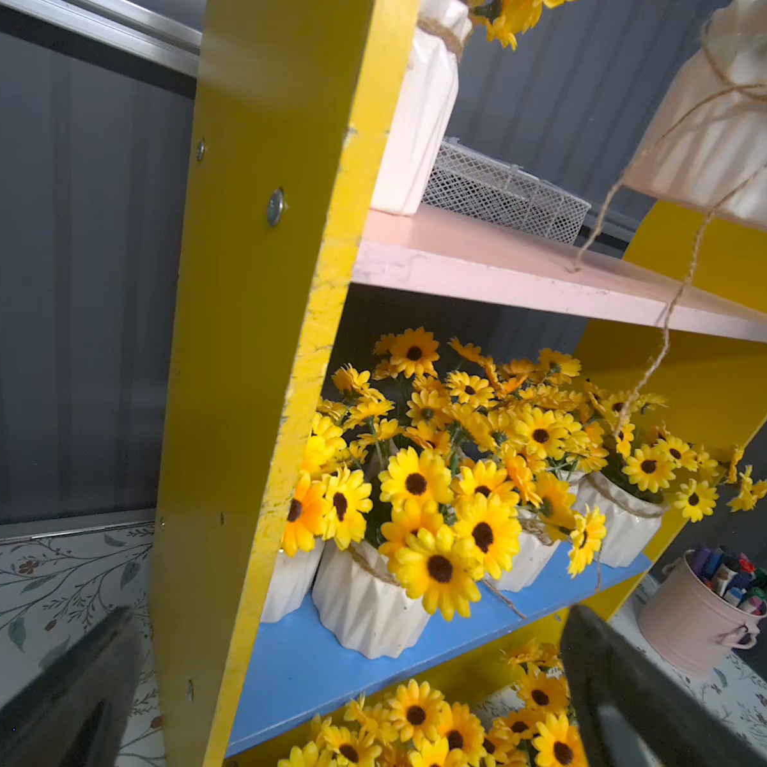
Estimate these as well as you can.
### which way from the sunflower pot at (376, 621) is the gripper in the image, left or right?
Left.

### Does going left move the gripper away from the blue board at (304, 675)? True or false?
False.

### Moving the gripper 30 cm ahead, are its fingertips carried past the sunflower pot at (376, 621)? True or false?
True.

